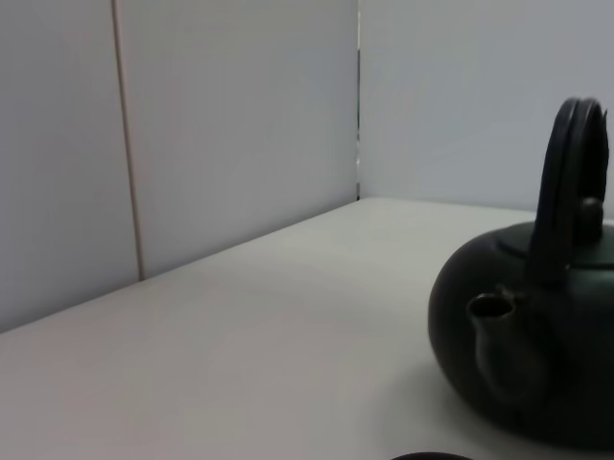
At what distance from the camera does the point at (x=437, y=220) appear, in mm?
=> 696 mm.
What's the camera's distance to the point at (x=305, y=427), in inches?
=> 11.5 in.
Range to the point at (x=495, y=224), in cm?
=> 66.8 cm.
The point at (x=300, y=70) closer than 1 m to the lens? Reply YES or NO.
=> YES.
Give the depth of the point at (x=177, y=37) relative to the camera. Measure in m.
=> 0.515 m.
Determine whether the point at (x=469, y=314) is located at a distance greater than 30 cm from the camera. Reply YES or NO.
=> NO.
